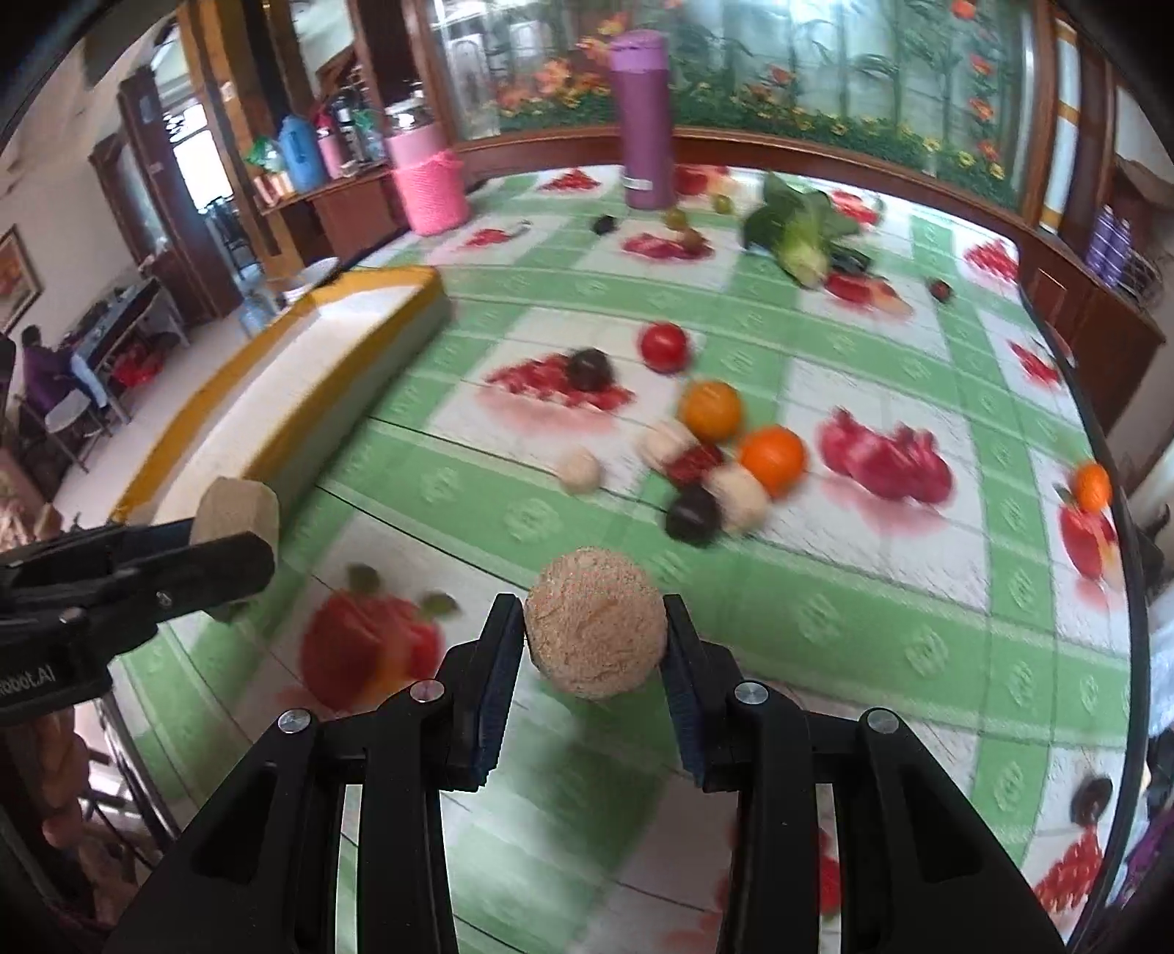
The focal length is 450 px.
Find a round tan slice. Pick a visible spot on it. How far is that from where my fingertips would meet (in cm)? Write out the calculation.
Where the fingertips would meet: at (586, 614), depth ≈ 12.9 cm
Round tan slice: at (596, 632), depth ≈ 9.8 cm
Forward = object depth - fingertip depth = 9.8 - 12.9 = -3.1 cm
Right of the fingertips ≈ 0.2 cm
Down from the fingertips ≈ -0.4 cm
Distance = √(forward² + right² + down²) = √((-3.1)² + 0.2² + (-0.4)²) = 3.1 cm
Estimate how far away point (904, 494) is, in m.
0.191
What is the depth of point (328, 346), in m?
0.341
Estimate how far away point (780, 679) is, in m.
0.152
